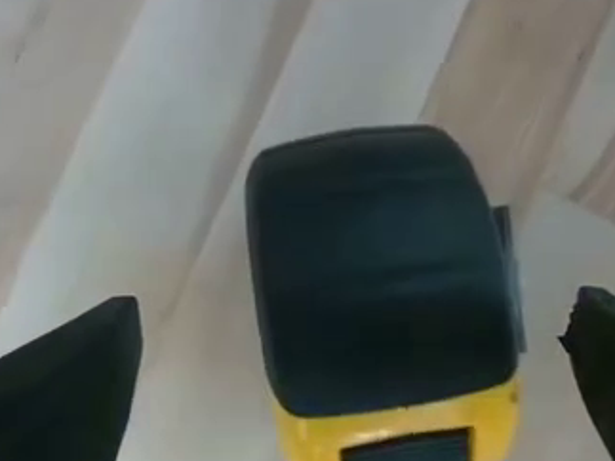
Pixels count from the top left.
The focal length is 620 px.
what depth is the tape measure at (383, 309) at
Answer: About 100 mm
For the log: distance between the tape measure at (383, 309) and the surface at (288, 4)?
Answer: About 121 mm
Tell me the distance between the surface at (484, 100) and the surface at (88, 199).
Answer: About 124 mm
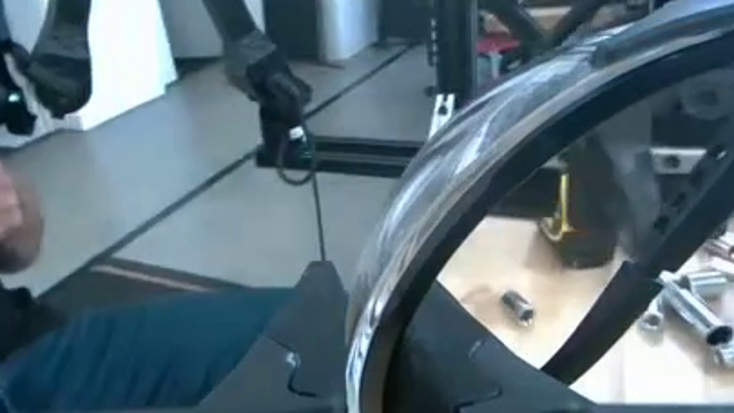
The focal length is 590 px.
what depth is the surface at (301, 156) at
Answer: About 765 mm
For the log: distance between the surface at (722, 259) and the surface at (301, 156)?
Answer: About 471 mm
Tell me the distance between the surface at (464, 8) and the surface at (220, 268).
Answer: About 1687 mm
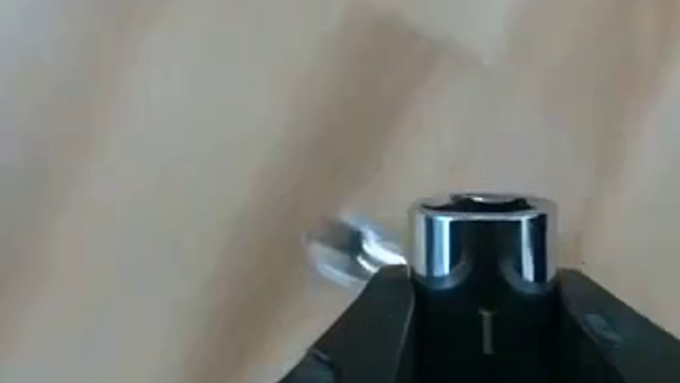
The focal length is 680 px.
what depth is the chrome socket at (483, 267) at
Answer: About 86 mm
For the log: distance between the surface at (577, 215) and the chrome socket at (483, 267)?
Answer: About 99 mm
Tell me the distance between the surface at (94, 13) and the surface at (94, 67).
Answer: About 15 mm
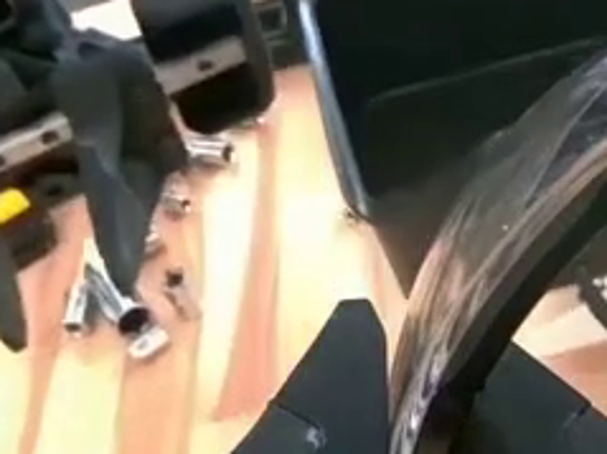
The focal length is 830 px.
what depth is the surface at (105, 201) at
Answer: About 260 mm
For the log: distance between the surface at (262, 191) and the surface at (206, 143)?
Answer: About 71 mm
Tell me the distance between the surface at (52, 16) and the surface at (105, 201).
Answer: About 83 mm
